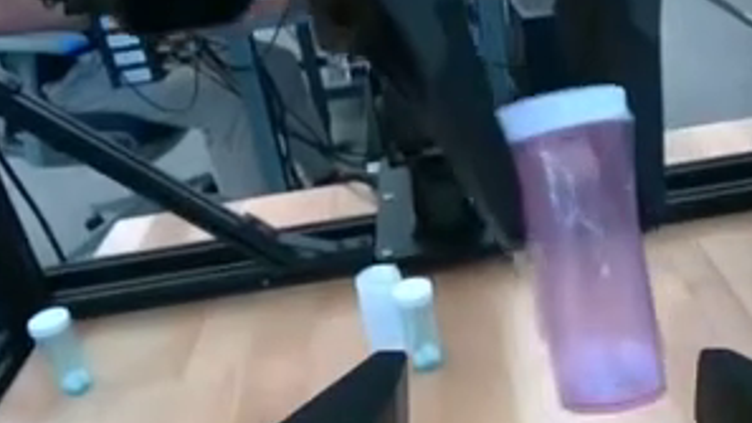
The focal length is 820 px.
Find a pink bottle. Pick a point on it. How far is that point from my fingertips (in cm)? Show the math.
Where the fingertips would meet: pixel (573, 380), depth ~ 10.9 cm
Pink bottle: pixel (570, 125), depth ~ 15.7 cm
Ahead = object depth - fingertip depth = 15.7 - 10.9 = 4.8 cm
Right of the fingertips ~ 0.4 cm
Down from the fingertips ~ -4.1 cm
Straight-line distance = sqrt(ahead**2 + right**2 + down**2) = sqrt(4.8**2 + 0.4**2 + (-4.1)**2) = 6.3 cm
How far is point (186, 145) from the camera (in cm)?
214.1
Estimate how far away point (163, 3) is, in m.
0.199
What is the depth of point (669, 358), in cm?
54.7
